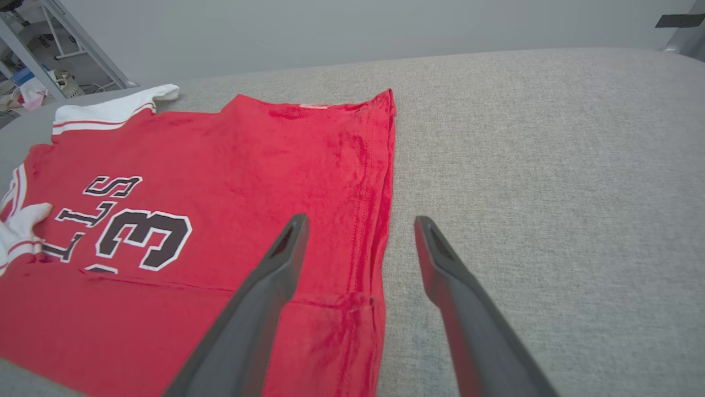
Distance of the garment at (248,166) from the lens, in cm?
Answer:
It's about 22.3 cm away.
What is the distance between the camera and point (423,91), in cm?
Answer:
Somewhere near 26.2 cm.
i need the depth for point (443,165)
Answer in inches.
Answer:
Roughly 7.9 in from the viewpoint.
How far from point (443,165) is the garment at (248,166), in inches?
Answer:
~6.1 in
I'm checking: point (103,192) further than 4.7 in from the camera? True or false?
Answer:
True
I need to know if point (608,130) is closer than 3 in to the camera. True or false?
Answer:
False
